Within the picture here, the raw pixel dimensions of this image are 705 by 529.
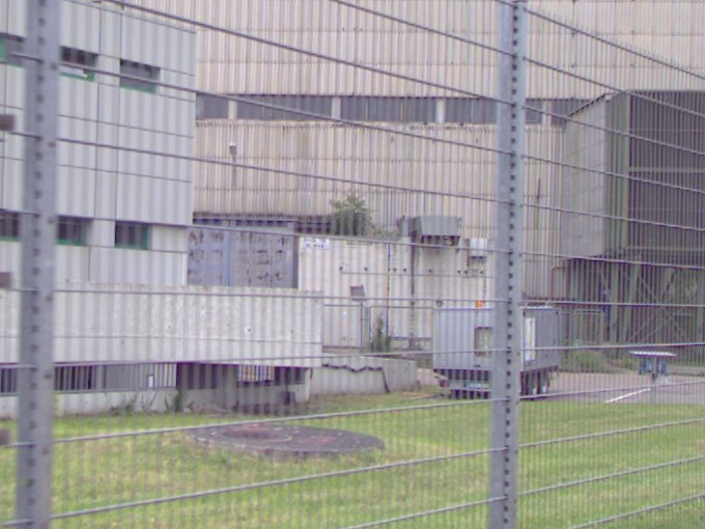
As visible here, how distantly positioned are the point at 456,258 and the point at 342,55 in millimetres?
43115

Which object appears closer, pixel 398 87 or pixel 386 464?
pixel 386 464

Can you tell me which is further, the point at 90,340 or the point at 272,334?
the point at 272,334

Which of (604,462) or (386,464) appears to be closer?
(386,464)

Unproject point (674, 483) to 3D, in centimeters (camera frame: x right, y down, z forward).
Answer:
(251, 171, 887)

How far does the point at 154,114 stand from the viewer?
88.0 feet

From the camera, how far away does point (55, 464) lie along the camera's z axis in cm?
1026

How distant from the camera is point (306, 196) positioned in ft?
165

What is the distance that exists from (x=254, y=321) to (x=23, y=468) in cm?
1084

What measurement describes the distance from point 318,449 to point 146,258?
1713 centimetres

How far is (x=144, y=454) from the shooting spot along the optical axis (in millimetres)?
10529

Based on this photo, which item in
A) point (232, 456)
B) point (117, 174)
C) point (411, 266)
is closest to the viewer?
point (232, 456)

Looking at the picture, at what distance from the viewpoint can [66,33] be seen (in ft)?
8.88

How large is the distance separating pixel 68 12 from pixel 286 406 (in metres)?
20.8

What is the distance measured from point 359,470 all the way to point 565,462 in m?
2.60

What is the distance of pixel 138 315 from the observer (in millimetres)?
20508

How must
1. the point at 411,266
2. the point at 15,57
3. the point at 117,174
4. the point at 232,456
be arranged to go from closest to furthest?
the point at 15,57
the point at 232,456
the point at 117,174
the point at 411,266

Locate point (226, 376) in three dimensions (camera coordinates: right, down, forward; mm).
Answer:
(-2769, 2327, 22292)

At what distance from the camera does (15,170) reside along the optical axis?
23417mm

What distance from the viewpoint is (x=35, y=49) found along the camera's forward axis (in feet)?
8.60

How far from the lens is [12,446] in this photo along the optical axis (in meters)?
12.4

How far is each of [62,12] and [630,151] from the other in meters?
43.1

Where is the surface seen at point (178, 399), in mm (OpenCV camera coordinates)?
(-3659, 2743, 21344)
